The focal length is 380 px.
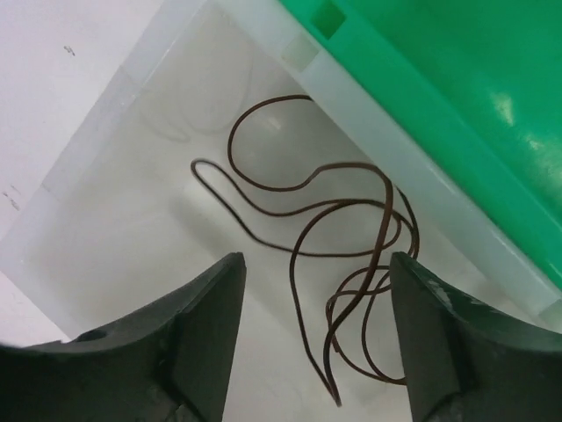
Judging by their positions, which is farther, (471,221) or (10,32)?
(10,32)

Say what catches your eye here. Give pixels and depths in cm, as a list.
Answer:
- white bin (75, 229): 22.1 cm

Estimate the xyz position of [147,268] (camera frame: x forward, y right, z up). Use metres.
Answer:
(0.213, -0.071, -0.031)

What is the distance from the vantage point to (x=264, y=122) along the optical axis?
6.84 inches

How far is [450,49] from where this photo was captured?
14.5 centimetres

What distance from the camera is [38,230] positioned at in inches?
9.01

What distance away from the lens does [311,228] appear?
178mm

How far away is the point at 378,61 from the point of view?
0.084 meters

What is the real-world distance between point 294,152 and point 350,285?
6.8cm

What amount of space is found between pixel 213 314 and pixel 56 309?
0.178 m

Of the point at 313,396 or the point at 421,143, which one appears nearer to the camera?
the point at 421,143

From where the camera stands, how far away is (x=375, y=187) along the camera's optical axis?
164mm

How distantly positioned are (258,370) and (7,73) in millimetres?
204

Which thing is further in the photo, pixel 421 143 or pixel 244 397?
pixel 244 397

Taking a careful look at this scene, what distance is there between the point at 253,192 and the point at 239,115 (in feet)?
0.117

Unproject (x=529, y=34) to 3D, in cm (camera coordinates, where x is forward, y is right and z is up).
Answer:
(13.6, 9.6, 6.8)

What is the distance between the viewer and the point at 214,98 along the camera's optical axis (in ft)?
0.587

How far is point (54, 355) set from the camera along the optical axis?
1.74 inches
